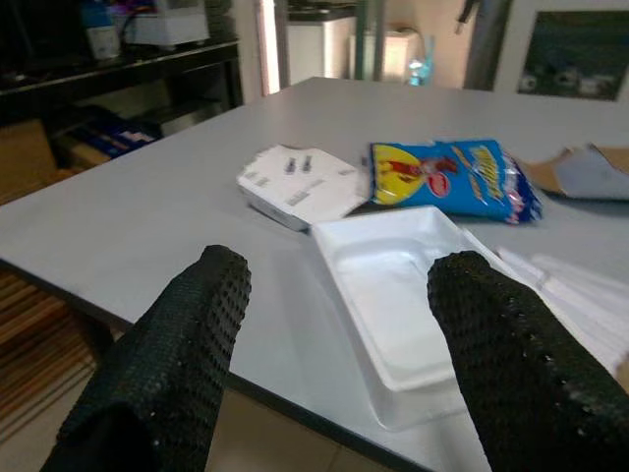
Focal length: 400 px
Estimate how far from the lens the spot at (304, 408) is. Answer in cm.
20.4
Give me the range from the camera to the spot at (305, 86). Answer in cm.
83.2
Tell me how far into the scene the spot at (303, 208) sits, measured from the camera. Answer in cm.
33.7
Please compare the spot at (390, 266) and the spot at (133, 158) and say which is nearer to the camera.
spot at (390, 266)
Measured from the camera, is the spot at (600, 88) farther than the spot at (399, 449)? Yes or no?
yes
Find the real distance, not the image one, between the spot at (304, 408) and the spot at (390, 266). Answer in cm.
12.9
